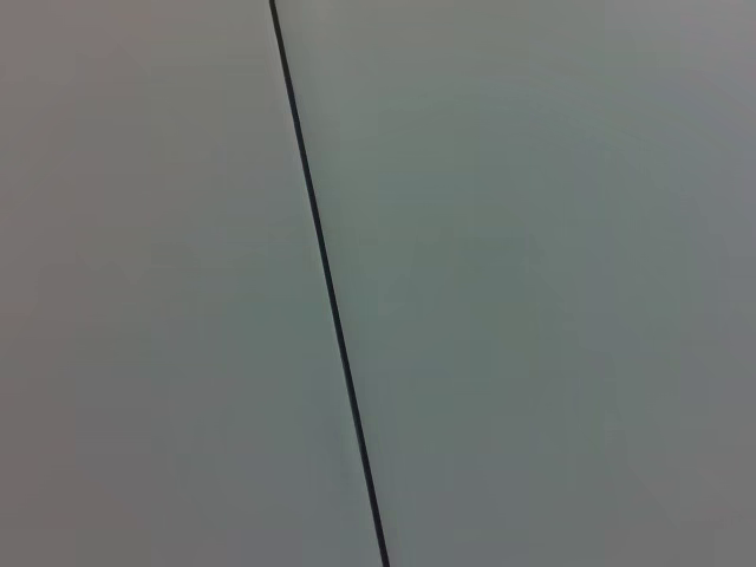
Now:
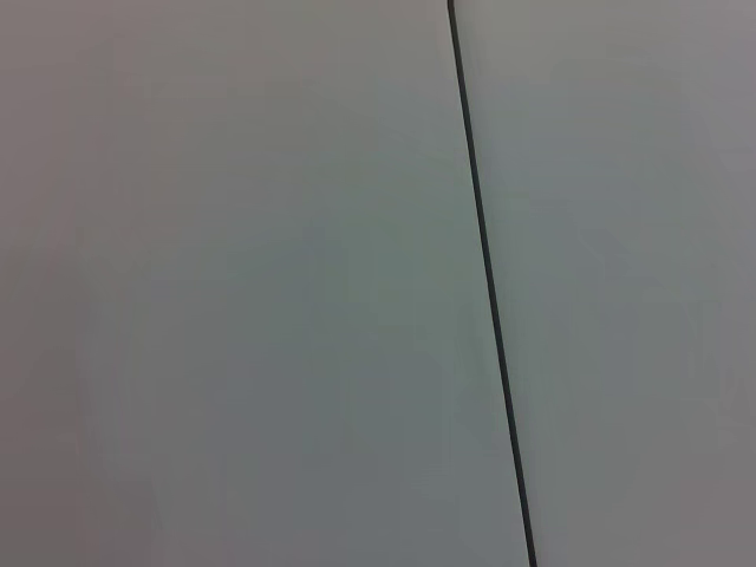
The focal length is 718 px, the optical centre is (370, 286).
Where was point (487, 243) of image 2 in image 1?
[343, 334]
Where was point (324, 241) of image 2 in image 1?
[173, 345]
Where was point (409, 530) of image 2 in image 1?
out of view
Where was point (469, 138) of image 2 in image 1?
[319, 230]
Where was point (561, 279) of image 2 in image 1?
[418, 366]
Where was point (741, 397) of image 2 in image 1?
[596, 472]
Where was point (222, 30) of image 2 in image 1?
[56, 134]
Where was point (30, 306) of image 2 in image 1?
out of view
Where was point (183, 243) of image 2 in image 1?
[18, 360]
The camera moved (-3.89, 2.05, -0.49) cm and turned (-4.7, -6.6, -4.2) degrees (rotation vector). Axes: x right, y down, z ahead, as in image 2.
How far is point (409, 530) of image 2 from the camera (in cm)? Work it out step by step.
Match in image 1: out of view, so can't triangulate
Depth by eye ≈ 42.5 cm
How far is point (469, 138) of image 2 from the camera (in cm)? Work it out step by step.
Match in image 1: (319, 230)
Lens distortion: small
Corrected for the turn = (319, 230) rotated by (4.7, 6.6, 4.2) degrees = (408, 170)
Shift in x = 408 - 469 = -61 px
Pixels from centre = 408 - 370 = 38 px
Depth = (focal length × move right - pixels from centre × move ahead) / shift = (718 × (-3.89) - 38 × (-0.49)) / (-61) = (-2793.02 - (-18.62)) / (-61) = -2774.4 / (-61) = 45.5 cm
